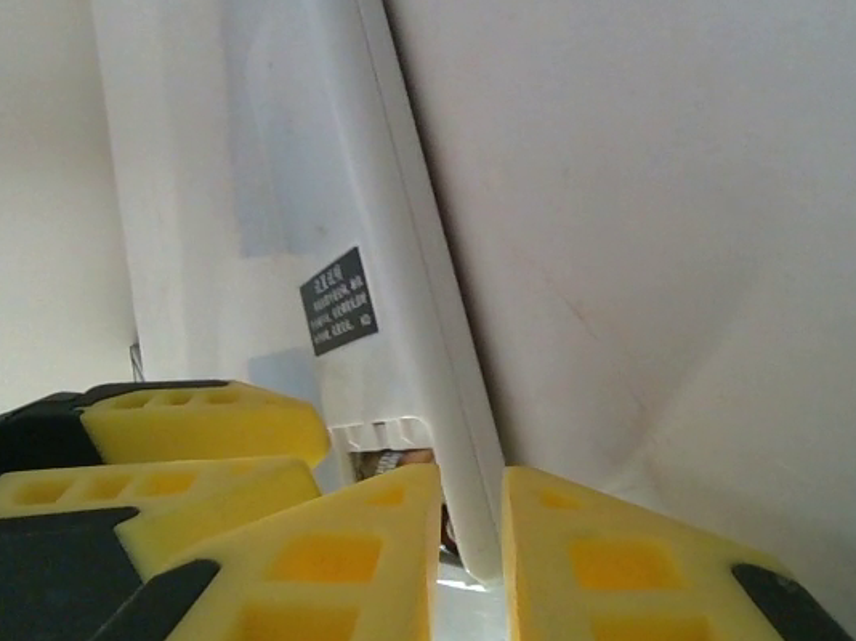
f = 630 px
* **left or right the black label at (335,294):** left
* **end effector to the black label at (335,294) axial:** 5 centimetres
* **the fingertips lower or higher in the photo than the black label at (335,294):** lower
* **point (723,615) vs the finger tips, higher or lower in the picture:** lower
